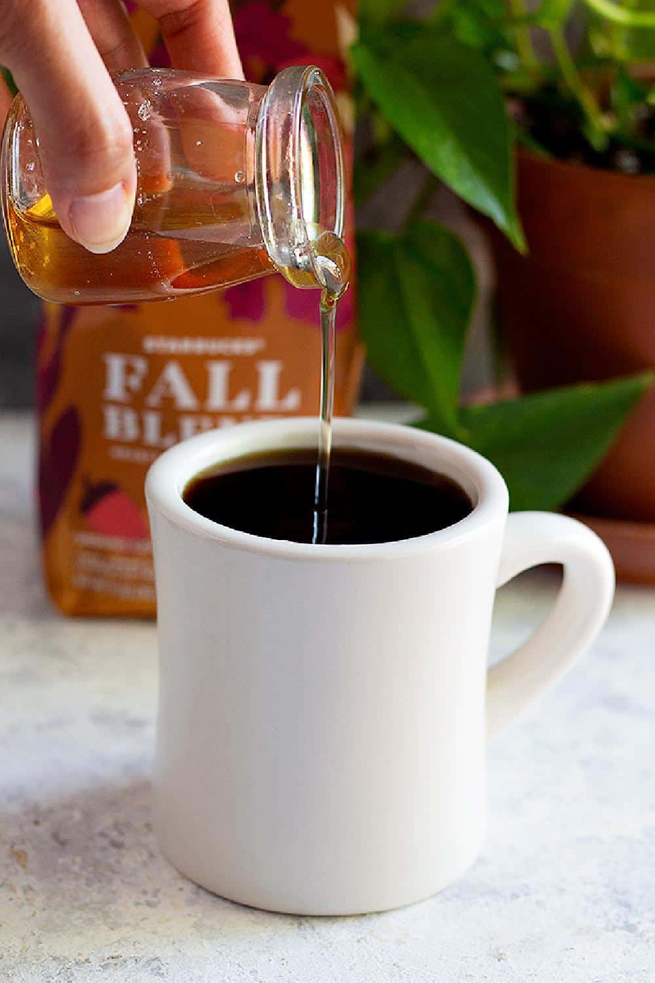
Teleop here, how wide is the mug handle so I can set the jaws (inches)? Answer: I'd estimate 1 inch.
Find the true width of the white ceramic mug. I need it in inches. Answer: Around 3 inches, I'd say.
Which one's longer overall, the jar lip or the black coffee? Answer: Larger one: the black coffee.
